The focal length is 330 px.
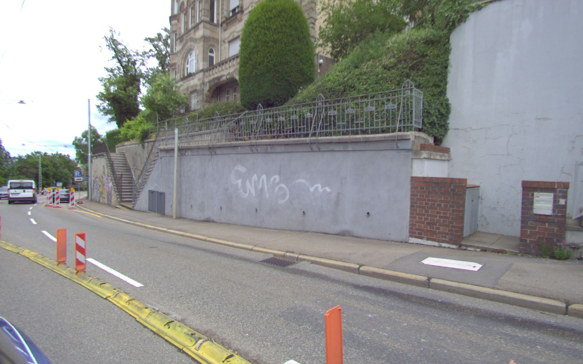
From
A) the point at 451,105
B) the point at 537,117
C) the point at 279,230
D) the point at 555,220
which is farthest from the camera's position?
the point at 279,230

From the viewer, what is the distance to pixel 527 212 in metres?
5.92

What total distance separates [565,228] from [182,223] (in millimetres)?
11035

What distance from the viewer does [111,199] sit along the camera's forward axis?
2362 cm

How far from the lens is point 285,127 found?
986 centimetres

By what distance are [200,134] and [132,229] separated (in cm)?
579

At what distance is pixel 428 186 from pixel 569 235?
238 cm

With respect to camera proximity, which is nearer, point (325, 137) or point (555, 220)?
point (555, 220)

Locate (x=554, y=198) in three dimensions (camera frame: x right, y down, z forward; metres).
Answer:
(4.47, 0.28, 5.68)

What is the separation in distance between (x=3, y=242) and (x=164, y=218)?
6.50 metres

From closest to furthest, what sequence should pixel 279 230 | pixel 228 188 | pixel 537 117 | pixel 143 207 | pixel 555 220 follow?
pixel 555 220
pixel 537 117
pixel 279 230
pixel 228 188
pixel 143 207

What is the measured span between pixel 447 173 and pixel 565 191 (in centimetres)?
271

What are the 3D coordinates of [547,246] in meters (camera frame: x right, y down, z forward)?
(4.39, 1.08, 5.72)

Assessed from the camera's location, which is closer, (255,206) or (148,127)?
(255,206)

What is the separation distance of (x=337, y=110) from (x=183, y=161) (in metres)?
7.81

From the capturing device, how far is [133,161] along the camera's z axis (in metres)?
24.1

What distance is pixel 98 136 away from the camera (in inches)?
1506

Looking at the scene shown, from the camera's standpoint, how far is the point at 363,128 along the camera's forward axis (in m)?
8.41

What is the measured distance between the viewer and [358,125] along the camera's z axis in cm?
857

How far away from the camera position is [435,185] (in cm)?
695

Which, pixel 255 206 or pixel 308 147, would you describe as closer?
pixel 308 147

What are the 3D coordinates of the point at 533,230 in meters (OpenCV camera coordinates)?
(4.25, 0.83, 5.86)

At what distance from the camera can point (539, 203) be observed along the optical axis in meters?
6.98
